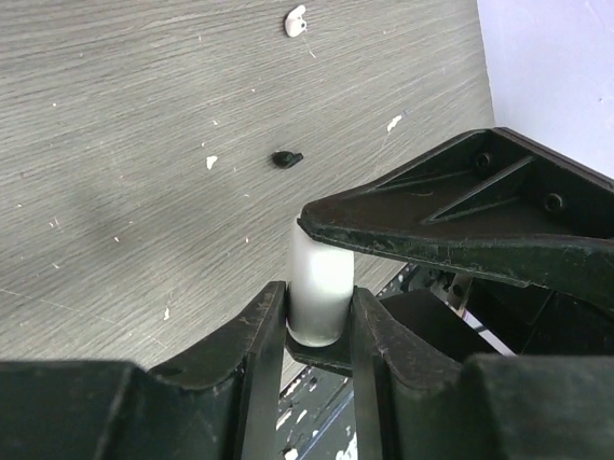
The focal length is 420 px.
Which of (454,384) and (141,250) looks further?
(141,250)

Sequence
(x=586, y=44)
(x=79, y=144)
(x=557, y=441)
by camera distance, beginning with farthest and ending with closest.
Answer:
1. (x=586, y=44)
2. (x=79, y=144)
3. (x=557, y=441)

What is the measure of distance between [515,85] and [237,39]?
1.712ft

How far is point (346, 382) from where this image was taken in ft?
1.324

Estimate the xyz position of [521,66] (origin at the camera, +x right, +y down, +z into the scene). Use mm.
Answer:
(329, -251, 639)

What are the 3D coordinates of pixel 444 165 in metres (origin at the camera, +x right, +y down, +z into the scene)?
(0.049, -0.023, 0.150)

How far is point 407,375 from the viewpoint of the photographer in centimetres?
6.8

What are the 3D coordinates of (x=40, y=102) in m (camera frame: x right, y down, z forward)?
(-0.137, -0.066, 0.224)

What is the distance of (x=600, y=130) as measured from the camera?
0.615m

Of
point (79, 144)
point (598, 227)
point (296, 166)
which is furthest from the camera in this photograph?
point (296, 166)

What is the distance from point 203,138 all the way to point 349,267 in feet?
0.627

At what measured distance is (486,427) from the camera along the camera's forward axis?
3.4 centimetres

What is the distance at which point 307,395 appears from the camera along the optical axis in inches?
14.35

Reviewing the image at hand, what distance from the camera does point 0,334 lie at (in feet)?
0.693

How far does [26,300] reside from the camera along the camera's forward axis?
21.9 centimetres

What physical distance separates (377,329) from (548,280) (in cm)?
5.4

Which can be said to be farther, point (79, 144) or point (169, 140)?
point (169, 140)

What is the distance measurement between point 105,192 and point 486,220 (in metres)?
0.208

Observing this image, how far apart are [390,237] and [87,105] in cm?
20.0

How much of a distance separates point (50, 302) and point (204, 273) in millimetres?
94

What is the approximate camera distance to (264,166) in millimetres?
330

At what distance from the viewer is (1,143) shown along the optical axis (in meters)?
0.212

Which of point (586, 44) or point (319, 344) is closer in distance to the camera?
point (319, 344)
